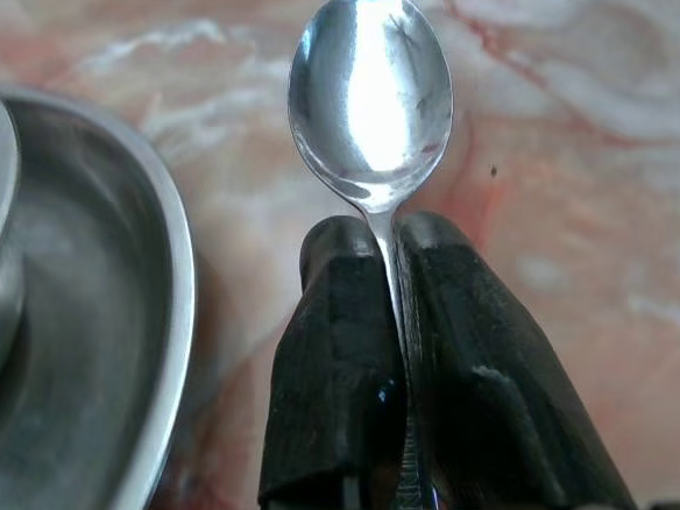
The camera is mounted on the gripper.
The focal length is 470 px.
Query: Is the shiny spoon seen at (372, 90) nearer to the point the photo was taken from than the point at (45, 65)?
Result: Yes
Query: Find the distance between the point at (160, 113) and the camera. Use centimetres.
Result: 19.0 cm
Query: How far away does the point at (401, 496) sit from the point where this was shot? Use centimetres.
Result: 7.3 cm
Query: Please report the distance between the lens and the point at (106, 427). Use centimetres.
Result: 11.8 cm
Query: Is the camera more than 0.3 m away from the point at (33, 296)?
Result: No
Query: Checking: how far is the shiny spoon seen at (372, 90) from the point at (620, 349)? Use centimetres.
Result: 9.3 cm
